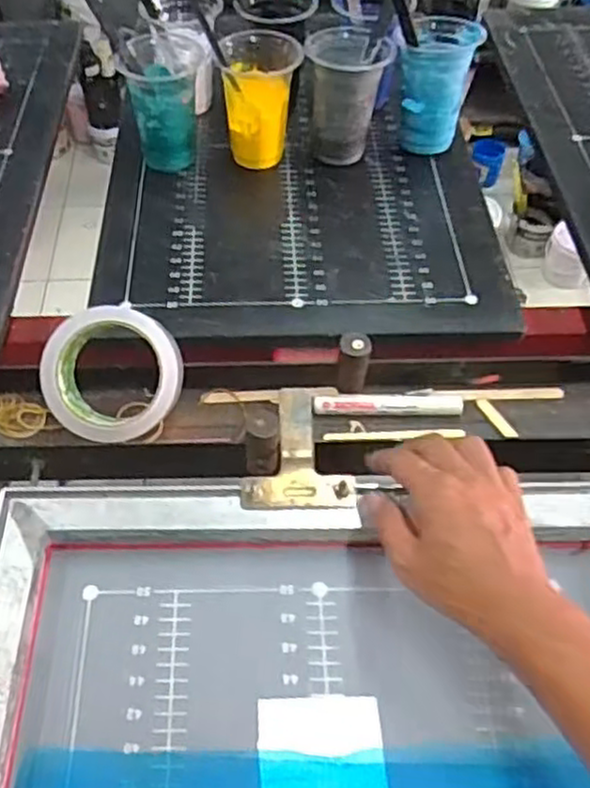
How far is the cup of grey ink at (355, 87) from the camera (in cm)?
77.0
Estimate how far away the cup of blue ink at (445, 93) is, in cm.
77.6
